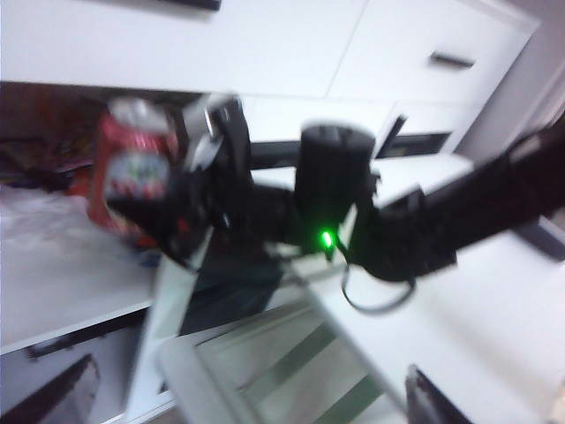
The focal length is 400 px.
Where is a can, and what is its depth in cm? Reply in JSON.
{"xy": [136, 145], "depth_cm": 32.1}
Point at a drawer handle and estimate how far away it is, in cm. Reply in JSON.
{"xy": [440, 57], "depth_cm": 70.0}
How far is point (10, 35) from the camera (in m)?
0.311
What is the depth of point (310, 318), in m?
0.942
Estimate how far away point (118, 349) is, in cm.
104.8
